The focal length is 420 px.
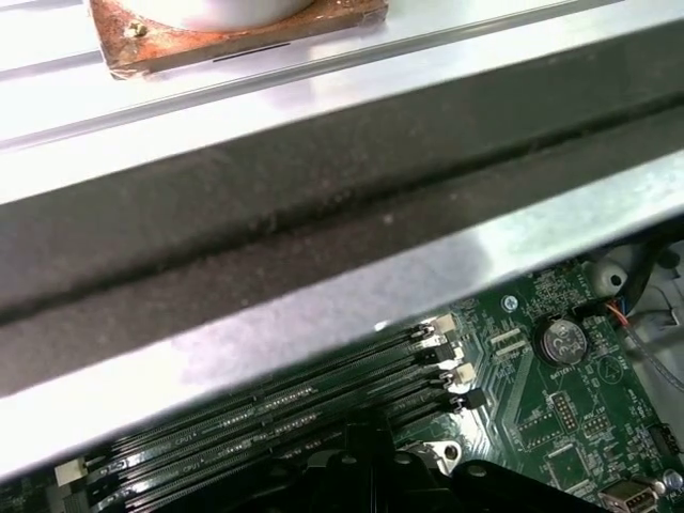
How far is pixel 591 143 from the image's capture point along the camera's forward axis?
0.039 meters

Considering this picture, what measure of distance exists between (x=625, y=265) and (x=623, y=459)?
3.87 inches

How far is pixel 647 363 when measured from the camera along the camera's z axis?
0.684 feet

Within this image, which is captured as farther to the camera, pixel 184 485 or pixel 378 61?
pixel 378 61

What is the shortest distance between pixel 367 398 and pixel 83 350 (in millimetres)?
155

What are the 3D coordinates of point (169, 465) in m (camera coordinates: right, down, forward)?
(-0.066, 0.077, 0.159)

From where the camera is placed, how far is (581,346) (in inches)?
7.35

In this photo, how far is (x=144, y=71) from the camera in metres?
0.224

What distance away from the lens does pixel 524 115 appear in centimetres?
3.8

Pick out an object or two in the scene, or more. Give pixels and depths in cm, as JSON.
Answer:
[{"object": "case wall", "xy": [321, 193], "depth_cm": 3.3}]

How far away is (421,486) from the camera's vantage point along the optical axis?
93 mm

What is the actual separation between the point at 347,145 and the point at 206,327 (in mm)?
18

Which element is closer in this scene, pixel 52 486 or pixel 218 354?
pixel 218 354

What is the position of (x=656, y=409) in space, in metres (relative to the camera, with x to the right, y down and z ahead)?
(0.149, 0.070, 0.198)

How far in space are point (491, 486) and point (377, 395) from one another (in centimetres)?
8.5

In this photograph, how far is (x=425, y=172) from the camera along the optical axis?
0.036 m

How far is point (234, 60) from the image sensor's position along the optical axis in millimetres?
235

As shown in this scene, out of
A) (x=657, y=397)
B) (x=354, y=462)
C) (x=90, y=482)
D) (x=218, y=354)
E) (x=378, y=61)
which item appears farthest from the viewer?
(x=378, y=61)
